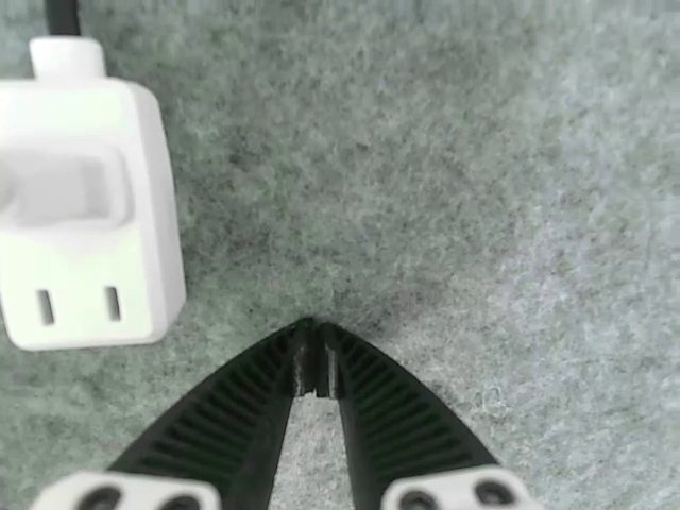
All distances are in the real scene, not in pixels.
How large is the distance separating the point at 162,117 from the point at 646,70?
127 millimetres

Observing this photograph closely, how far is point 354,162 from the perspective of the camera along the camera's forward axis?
5.05 inches

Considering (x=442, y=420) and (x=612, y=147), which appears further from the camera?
(x=612, y=147)

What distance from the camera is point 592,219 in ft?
0.46

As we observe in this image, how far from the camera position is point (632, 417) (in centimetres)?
16.3

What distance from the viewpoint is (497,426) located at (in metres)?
0.16

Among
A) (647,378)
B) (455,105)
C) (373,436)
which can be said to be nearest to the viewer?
(373,436)

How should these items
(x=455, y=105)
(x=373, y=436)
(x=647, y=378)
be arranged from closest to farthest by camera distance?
(x=373, y=436) → (x=455, y=105) → (x=647, y=378)

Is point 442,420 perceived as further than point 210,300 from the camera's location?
No

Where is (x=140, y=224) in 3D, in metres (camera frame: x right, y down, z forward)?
(-0.041, -0.005, 0.102)

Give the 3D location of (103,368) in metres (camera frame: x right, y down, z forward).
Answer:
(-0.065, 0.034, 0.137)

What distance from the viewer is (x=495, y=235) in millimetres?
139

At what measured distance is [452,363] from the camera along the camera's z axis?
150mm

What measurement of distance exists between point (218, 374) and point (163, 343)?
4.1 cm

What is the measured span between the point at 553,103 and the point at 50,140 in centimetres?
12.0

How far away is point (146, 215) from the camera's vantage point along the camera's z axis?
10.2 centimetres

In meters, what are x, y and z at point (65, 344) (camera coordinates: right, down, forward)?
(-0.060, 0.021, 0.108)

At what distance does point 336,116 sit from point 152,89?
0.04m

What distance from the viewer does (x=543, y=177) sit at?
5.31 inches

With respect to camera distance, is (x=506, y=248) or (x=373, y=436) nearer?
(x=373, y=436)

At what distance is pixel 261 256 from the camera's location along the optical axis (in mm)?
133

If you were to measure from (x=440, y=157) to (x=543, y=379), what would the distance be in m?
0.08

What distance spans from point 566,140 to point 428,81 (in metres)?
0.04
